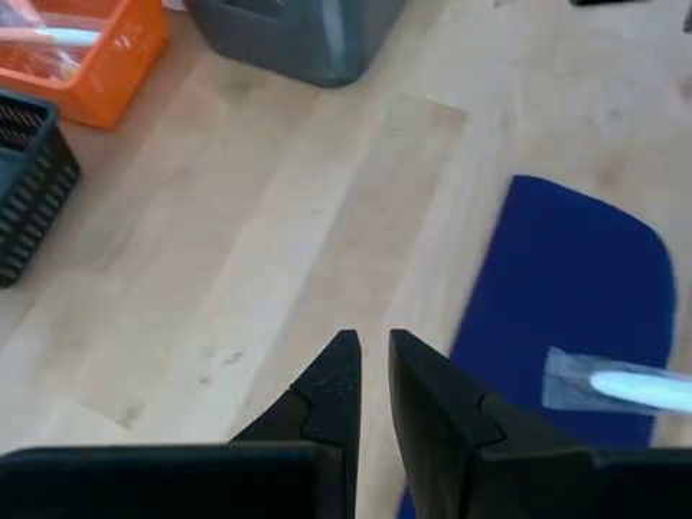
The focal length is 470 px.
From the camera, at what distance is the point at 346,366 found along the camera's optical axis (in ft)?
0.274

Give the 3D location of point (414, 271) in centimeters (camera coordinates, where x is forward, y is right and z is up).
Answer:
(25.5, 3.7, -0.7)

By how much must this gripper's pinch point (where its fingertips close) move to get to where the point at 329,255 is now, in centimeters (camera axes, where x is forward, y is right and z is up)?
(15.2, -1.5, 2.2)

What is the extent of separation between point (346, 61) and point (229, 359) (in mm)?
189

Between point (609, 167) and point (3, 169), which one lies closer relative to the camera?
point (609, 167)

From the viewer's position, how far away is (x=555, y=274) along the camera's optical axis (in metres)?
0.249

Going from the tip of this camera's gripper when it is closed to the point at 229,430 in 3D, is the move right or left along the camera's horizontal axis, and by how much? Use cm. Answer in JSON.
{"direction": "left", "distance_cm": 6.4}

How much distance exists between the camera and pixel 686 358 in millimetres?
231

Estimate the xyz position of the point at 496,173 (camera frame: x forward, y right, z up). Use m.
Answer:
(0.274, 0.087, 0.050)

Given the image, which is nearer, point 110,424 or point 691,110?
point 110,424

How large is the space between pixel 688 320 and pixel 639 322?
24 millimetres

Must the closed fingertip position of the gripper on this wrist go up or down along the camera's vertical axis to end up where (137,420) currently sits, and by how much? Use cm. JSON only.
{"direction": "down", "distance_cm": 6.3}

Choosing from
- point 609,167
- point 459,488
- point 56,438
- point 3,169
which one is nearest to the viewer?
point 459,488

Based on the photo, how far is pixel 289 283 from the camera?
257 millimetres

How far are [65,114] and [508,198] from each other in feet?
0.892

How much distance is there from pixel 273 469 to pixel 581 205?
0.268 meters

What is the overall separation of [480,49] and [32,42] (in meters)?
0.292

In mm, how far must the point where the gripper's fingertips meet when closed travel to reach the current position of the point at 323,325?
140

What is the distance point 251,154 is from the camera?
0.948 ft

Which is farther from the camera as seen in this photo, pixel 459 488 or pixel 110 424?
pixel 110 424

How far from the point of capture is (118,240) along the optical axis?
27.3 cm

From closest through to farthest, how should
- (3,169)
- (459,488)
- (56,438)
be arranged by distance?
1. (459,488)
2. (56,438)
3. (3,169)

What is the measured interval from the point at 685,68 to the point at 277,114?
253 mm

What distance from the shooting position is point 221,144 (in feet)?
0.962

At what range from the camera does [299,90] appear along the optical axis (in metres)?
0.305

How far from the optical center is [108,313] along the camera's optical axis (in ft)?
0.841

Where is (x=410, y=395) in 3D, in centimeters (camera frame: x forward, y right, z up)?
(8.6, 1.2, -2.5)
